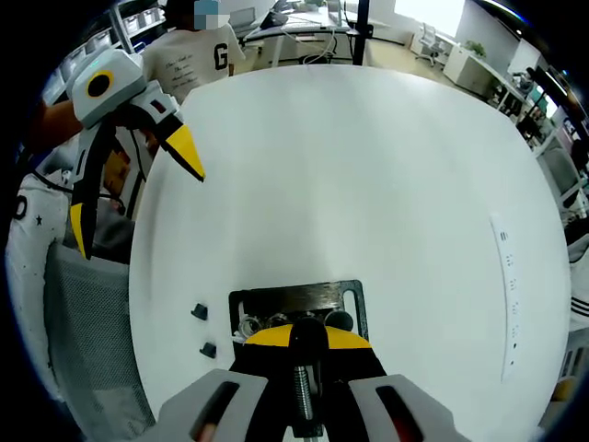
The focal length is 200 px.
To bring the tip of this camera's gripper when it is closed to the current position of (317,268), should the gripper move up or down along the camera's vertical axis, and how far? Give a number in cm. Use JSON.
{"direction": "up", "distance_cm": 2.5}

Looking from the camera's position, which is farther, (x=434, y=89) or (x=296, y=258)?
(x=434, y=89)

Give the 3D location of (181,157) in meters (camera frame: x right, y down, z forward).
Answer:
(-0.092, -0.057, 0.119)

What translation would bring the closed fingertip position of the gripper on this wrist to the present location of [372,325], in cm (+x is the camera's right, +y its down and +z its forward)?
(6.8, 3.5, 5.4)

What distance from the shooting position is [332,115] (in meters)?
0.28

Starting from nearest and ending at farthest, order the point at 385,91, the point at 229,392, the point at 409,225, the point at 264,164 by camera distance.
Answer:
the point at 229,392 → the point at 409,225 → the point at 264,164 → the point at 385,91

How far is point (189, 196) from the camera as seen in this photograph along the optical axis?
23.8cm

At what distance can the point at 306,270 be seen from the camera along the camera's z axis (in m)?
0.20

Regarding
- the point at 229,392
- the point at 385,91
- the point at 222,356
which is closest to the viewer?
the point at 229,392

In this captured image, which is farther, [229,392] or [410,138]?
[410,138]

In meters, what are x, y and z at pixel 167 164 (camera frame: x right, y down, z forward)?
(-0.238, -0.121, 0.264)

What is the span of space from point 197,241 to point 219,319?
0.322 feet

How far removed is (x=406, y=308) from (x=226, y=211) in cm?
23.9

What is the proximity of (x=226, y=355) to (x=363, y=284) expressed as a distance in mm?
170

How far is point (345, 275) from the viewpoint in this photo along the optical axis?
0.650 feet

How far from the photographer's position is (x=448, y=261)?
0.20 meters

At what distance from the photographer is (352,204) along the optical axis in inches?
8.80

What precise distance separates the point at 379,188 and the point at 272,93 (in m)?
0.28

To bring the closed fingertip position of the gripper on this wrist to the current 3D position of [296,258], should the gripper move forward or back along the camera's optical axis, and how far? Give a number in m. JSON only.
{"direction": "forward", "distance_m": 0.080}

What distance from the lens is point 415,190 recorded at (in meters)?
0.23

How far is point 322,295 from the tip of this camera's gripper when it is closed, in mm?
31

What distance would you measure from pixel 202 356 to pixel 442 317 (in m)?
0.29

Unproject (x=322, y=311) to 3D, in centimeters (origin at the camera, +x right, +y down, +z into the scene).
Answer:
(1.5, 6.2, 14.6)

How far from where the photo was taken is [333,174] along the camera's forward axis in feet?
0.78

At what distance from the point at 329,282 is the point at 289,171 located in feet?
0.48

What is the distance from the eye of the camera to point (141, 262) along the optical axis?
209 millimetres
